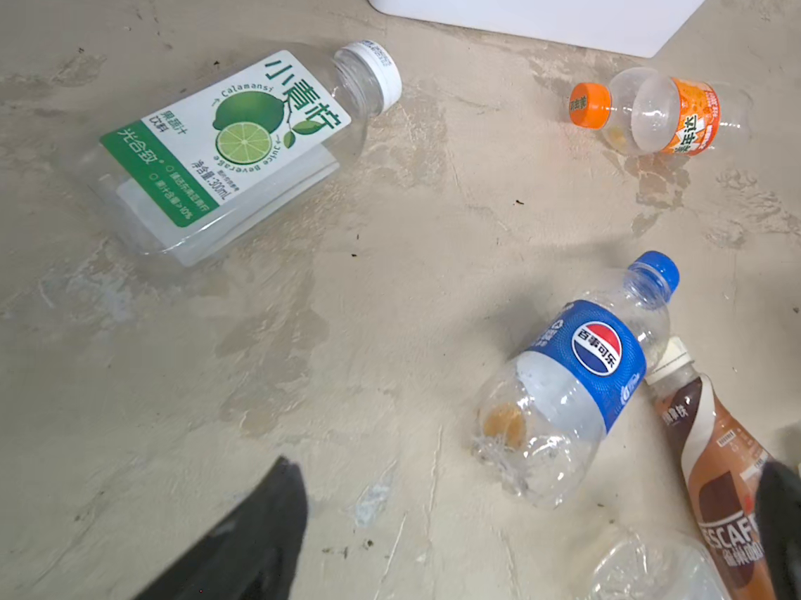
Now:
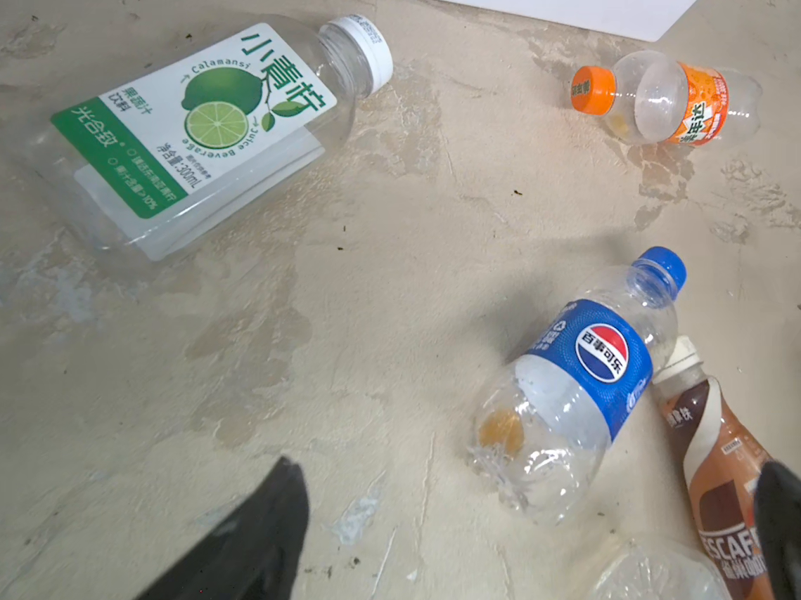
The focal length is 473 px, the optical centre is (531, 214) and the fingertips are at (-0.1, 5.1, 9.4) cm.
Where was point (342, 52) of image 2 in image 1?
[355, 75]
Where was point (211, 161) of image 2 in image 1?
[239, 175]
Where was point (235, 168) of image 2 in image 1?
[259, 181]
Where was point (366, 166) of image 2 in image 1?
[377, 179]
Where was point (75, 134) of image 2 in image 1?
[121, 153]
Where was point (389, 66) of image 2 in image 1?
[398, 86]
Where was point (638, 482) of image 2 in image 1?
[637, 475]
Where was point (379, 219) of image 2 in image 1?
[390, 228]
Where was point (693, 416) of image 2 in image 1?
[688, 413]
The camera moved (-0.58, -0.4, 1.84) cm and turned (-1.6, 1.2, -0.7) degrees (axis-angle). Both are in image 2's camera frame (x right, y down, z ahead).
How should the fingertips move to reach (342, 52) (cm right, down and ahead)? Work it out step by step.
In image 1: (355, 75)
Lens distortion: small
Corrected for the turn = (355, 75) rotated by (1.6, -1.2, 0.7) degrees = (344, 57)
Disparity in y = 57 - 52 = 5 px, too small to triangulate
Depth ≈ 24.5 cm
Right of the camera ≈ -9.8 cm
Down from the camera ≈ -7.8 cm
From the fingertips = (right, down, depth) - fingertips = (-9.8, -7.8, 24.5) - (-0.1, 5.1, 9.4) = (-9.7, -12.9, 15.1) cm
Would closing now pinch that exact spot? no
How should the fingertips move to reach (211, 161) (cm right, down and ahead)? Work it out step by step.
In image 1: (239, 175)
Lens distortion: small
Corrected for the turn = (239, 175) rotated by (1.6, -1.2, 0.7) degrees = (225, 157)
Disparity in x = 225 - 211 = 14 px
Pixels from centre = 225 - 531 = -306 px
Depth = (focal length · move right - pixels from centre · move ahead) / disparity = (473 · (-0.58) - (-306) · 1.84) / 14 = (-274.34 - (-563.04)) / 14 = 288.7 / 14 = 20.6 cm
Right of the camera = (x - centre x) · depth / focal length = (211 - 531) · 20.6 / 473 = -13.9 cm
Down from the camera = (y - centre y) · depth / focal length = (161 - 214) · 20.6 / 473 = -2.3 cm
From the fingertips = (right, down, depth) - fingertips = (-13.9, -2.3, 20.6) - (-0.1, 5.1, 9.4) = (-13.8, -7.4, 11.2) cm
Would closing now pinch that exact spot? no
